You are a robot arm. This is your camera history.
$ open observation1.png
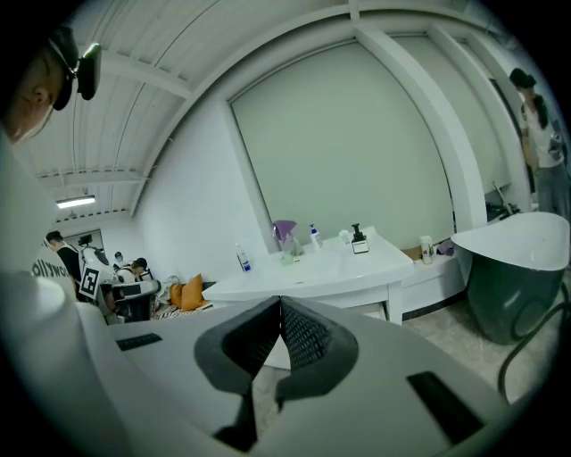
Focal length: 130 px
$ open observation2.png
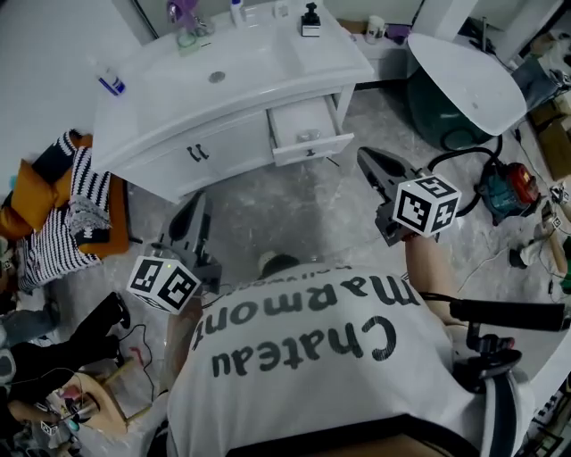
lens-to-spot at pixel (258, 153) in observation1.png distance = 1111 mm.
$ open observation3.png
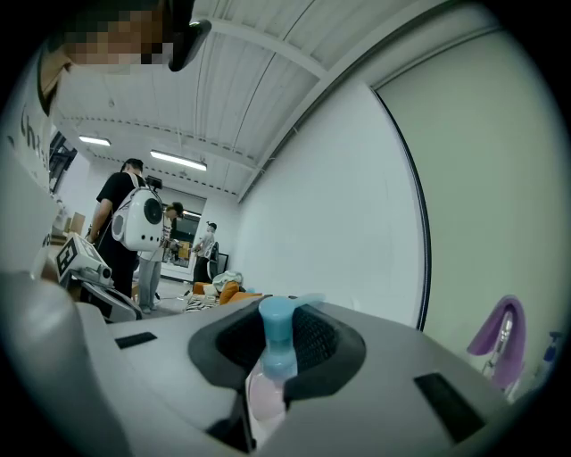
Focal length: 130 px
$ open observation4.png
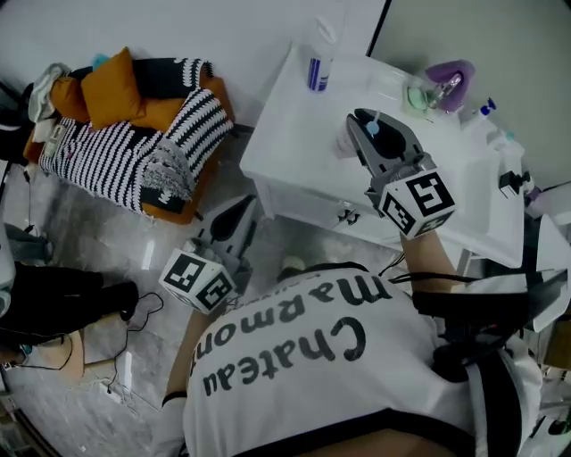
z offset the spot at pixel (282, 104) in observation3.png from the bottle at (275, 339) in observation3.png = 1177 mm.
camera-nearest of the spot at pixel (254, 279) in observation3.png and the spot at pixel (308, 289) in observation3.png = The spot at pixel (308, 289) in observation3.png.
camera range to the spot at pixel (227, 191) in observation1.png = 1104 mm.
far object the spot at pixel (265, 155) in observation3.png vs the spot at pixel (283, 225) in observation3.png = The spot at pixel (265, 155) in observation3.png.
